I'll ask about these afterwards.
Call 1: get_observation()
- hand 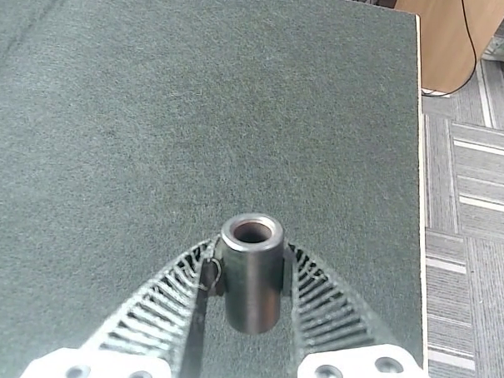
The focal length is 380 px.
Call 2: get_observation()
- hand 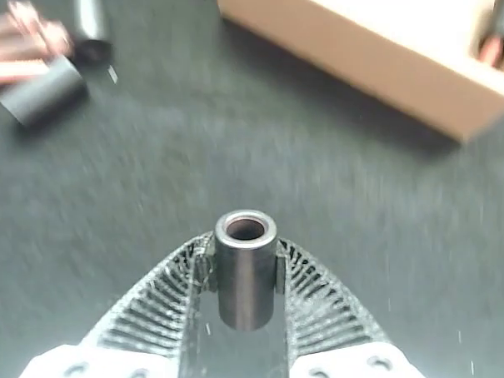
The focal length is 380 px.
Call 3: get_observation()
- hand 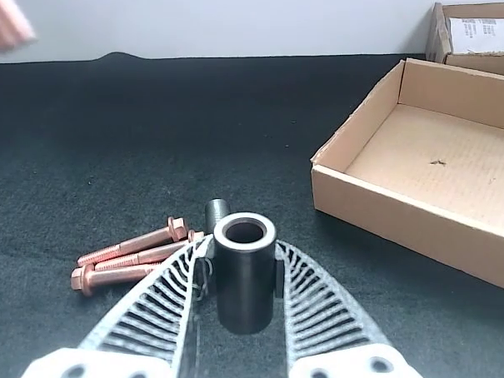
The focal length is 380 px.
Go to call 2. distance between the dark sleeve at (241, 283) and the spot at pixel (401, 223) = 100 millimeters
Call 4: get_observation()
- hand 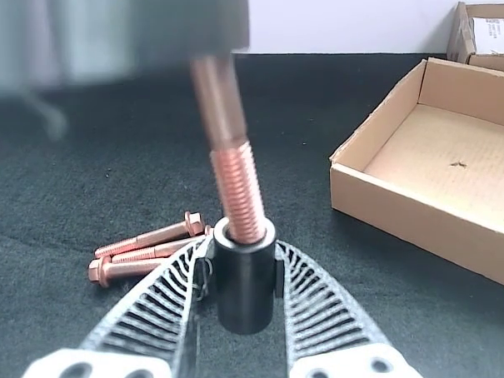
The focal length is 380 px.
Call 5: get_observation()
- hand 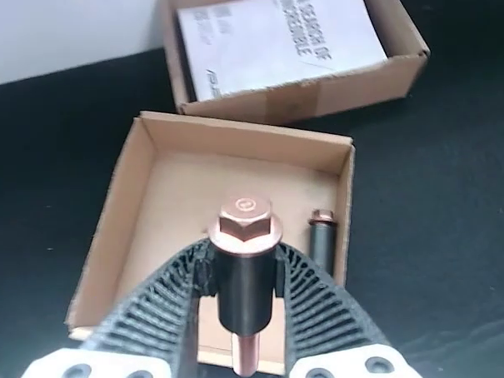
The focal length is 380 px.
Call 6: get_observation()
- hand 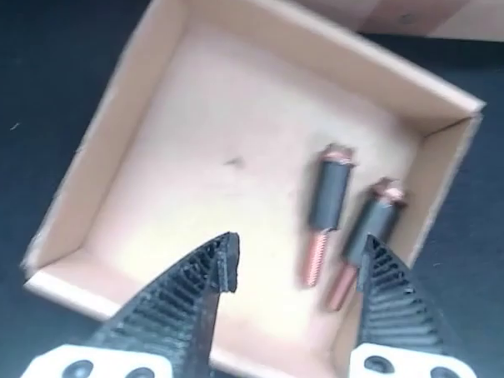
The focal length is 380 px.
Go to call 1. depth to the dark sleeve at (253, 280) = 117 millimeters
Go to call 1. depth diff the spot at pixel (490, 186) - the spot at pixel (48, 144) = 937 millimeters
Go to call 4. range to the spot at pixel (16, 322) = 242 millimeters
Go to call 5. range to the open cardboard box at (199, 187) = 294 millimeters
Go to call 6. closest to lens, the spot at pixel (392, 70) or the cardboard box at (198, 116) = the spot at pixel (392, 70)
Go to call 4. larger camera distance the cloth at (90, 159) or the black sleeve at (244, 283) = the cloth
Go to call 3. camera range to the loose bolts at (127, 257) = 255 millimeters
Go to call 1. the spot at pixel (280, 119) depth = 256 millimeters
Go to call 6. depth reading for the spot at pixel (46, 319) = 207 millimeters
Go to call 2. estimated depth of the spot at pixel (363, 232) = 178 millimeters
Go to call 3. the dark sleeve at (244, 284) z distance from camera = 118 millimeters
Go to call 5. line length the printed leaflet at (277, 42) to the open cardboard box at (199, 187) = 128 millimeters
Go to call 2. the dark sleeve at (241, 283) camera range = 117 millimeters
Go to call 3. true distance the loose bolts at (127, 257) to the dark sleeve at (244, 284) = 159 millimeters
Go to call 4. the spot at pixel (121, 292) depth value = 247 millimeters
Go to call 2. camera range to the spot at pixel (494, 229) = 183 millimeters
